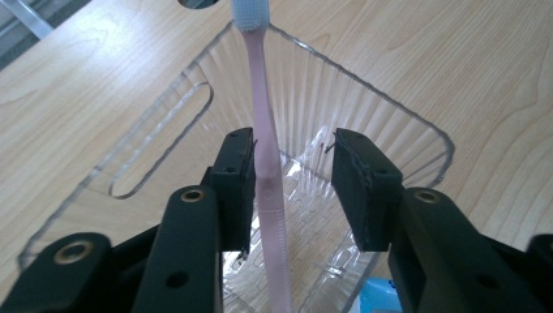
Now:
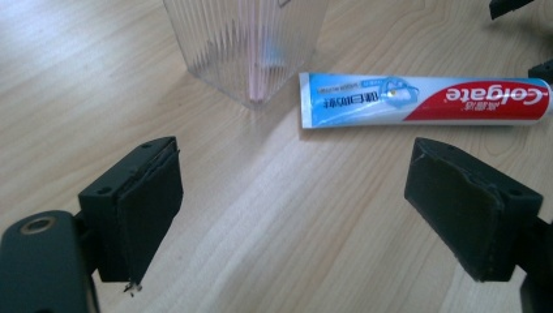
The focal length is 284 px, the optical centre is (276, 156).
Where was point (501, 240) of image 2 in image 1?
on the gripper
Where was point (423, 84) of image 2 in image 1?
out of view
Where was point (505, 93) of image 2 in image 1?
out of view
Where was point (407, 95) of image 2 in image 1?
out of view
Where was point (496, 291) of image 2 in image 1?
out of view
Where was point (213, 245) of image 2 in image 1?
out of view
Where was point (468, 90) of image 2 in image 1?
out of view
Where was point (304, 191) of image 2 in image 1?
out of view
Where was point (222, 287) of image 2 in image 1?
out of view
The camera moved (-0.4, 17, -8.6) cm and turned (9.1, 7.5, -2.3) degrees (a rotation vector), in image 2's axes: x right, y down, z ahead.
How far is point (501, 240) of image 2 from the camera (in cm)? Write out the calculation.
Match in image 1: it moves with the camera, so can't triangulate
Depth ≈ 6.6 cm
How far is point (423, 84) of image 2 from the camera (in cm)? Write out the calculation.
Match in image 1: out of view, so can't triangulate
Depth ≈ 22.0 cm
